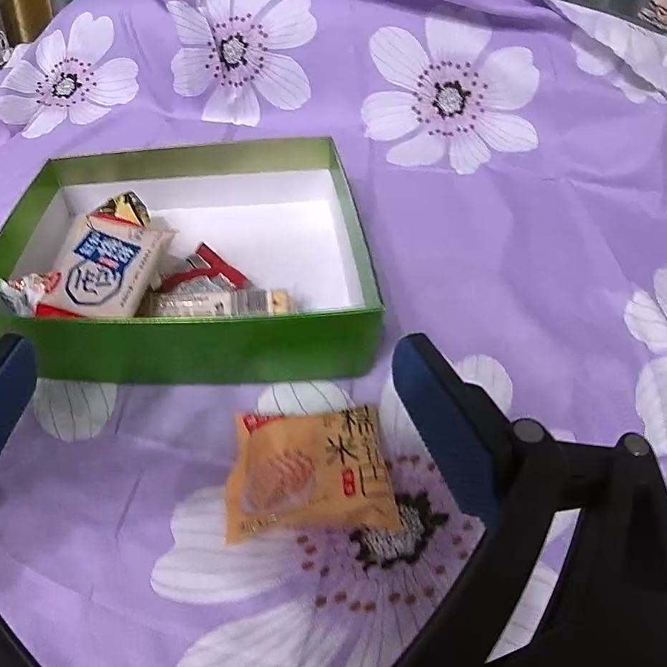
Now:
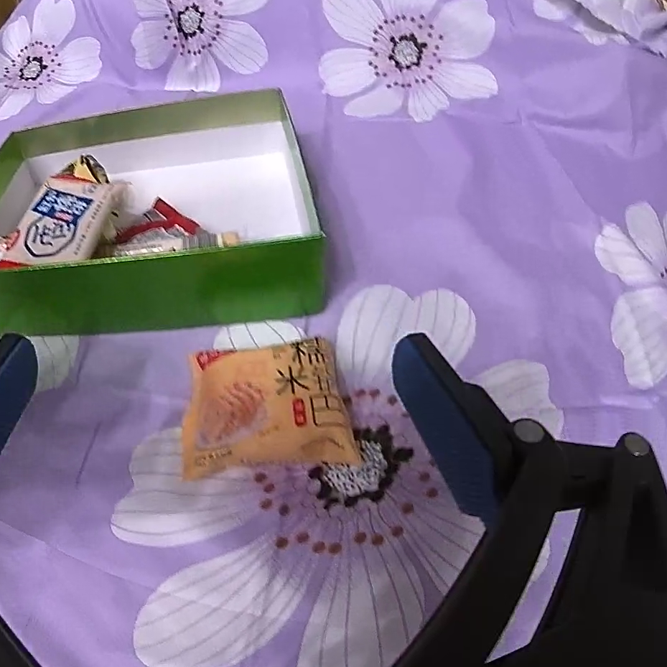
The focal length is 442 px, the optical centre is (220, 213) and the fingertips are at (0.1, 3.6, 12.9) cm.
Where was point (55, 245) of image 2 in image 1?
[100, 293]
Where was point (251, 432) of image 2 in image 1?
[300, 500]
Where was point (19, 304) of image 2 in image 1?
[57, 351]
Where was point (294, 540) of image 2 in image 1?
[332, 600]
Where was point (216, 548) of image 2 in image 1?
[257, 605]
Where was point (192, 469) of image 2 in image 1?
[238, 533]
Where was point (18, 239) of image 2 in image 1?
[58, 282]
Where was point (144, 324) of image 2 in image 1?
[188, 378]
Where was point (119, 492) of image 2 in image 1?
[160, 549]
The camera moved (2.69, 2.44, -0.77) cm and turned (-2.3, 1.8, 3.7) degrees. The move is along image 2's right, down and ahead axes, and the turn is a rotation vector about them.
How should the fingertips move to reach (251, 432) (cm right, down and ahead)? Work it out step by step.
Same point in image 1: (300, 500)
Lens distortion: too large to triangulate
Depth by eye ≈ 19.1 cm
Right of the camera ≈ 1.4 cm
Down from the camera ≈ 10.4 cm
Offset = (right, down, depth) - fingertips = (1.4, 10.4, 19.1) - (0.1, 3.6, 12.9) = (1.3, 6.8, 6.2) cm
Between the fingers? no
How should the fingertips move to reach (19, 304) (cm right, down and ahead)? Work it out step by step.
Same point in image 1: (57, 351)
Lens distortion: too large to triangulate
Depth by eye ≈ 26.7 cm
Right of the camera ≈ -13.4 cm
Down from the camera ≈ 6.1 cm
Offset = (right, down, depth) - fingertips = (-13.4, 6.1, 26.7) - (0.1, 3.6, 12.9) = (-13.5, 2.5, 13.8) cm
Between the fingers? no
